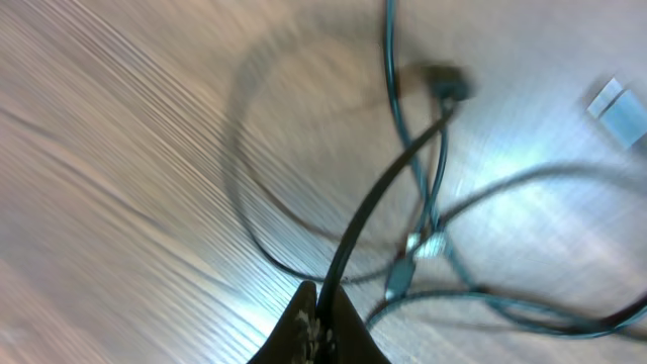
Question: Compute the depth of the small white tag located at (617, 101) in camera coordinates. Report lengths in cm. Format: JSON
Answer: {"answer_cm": 15.7}

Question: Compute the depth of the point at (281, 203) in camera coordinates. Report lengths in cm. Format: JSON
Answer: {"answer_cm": 20.2}

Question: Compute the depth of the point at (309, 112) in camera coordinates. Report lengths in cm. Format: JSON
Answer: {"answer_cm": 19.0}

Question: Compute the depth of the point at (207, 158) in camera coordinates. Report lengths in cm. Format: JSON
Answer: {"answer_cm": 20.8}

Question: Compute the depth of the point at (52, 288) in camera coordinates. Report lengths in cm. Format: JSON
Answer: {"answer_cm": 25.4}

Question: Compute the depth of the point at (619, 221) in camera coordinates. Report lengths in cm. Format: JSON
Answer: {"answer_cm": 16.4}

